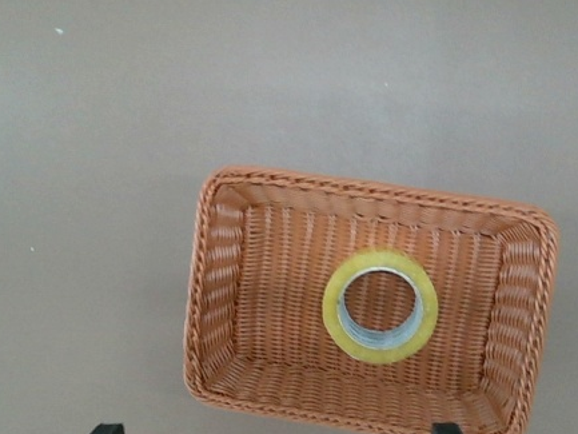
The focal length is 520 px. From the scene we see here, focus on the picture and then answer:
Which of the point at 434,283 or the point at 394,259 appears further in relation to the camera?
the point at 434,283

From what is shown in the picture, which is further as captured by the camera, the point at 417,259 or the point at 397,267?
the point at 417,259

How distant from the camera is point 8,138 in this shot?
59.6 centimetres

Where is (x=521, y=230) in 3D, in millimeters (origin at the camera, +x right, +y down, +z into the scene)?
(225, 13, 489)

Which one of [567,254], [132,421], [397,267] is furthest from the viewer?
[132,421]

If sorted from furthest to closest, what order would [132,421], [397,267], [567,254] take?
[132,421]
[567,254]
[397,267]

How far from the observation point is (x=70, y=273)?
1.953ft

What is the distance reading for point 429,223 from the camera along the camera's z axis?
0.525m

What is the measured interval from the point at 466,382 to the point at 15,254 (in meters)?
0.525

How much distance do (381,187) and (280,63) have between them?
175 millimetres

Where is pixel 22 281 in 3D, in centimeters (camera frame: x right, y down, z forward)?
(-30.7, 7.4, 60.4)

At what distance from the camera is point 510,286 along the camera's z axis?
20.10 inches

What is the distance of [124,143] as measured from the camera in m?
0.577

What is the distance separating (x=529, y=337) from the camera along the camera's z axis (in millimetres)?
472

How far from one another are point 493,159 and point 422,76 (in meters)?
0.112

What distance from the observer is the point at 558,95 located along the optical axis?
1.679 ft

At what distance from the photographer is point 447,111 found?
52.8 cm

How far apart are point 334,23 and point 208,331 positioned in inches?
13.51

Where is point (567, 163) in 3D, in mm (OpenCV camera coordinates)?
(284, -54, 514)

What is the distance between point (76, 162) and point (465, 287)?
444 mm

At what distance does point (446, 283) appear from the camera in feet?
1.752

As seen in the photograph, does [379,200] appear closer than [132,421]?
Yes

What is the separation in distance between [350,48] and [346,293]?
255 millimetres
